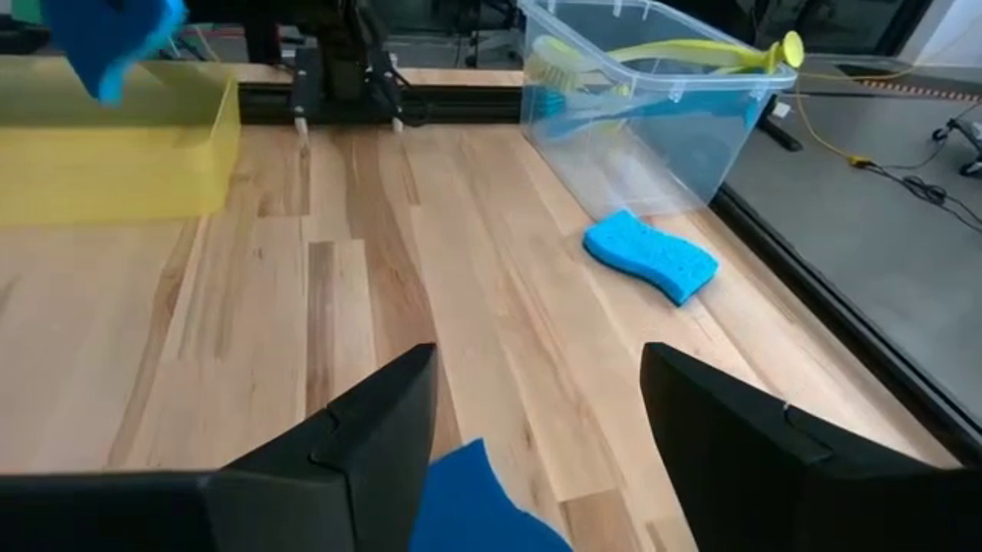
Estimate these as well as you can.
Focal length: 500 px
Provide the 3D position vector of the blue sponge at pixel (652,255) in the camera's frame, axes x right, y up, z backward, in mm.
[132, 19, -429]
